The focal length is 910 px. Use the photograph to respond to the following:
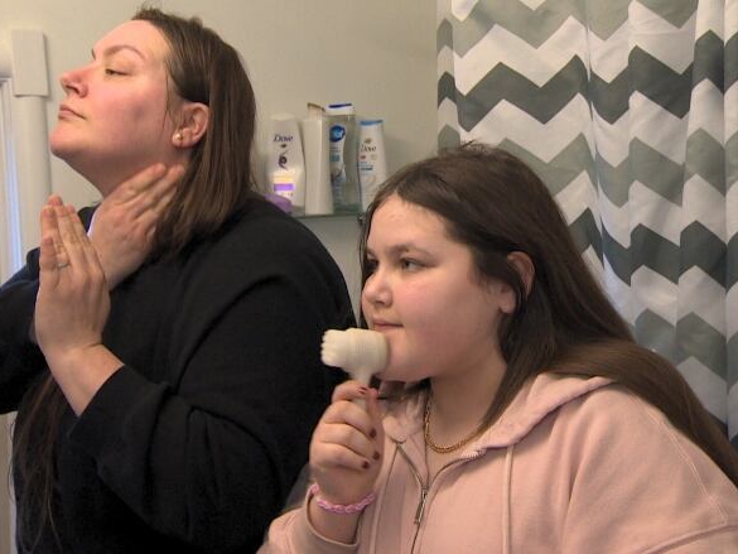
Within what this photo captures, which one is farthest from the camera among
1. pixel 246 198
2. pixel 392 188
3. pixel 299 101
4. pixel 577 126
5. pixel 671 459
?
pixel 299 101

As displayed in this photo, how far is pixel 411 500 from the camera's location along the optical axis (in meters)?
0.83

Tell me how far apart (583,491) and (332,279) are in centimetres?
38

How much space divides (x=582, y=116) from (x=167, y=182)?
0.64m

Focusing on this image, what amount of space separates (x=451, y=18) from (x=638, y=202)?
617mm

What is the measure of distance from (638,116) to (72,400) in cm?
78

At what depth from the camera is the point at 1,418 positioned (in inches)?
62.7

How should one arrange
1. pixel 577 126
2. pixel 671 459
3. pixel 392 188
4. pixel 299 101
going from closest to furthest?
pixel 671 459 → pixel 392 188 → pixel 577 126 → pixel 299 101

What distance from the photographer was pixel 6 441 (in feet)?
5.25

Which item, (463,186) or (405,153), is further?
(405,153)

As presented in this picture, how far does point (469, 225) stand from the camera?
2.60 ft

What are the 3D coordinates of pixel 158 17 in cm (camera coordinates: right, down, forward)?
(-25, -31, 108)

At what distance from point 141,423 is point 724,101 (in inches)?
30.6

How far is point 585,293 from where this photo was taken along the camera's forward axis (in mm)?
837

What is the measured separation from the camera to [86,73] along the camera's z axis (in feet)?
3.39

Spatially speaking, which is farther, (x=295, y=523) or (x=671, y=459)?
(x=295, y=523)

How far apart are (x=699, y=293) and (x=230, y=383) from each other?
2.02ft

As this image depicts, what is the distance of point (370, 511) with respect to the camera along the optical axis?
85cm

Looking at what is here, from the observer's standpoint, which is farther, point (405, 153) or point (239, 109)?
point (405, 153)

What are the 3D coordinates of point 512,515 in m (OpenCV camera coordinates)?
(0.12, 0.19, 0.74)

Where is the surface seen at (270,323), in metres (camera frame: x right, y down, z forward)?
(-0.10, 0.05, 0.88)

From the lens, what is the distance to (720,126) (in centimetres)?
112

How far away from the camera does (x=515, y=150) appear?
4.51 feet
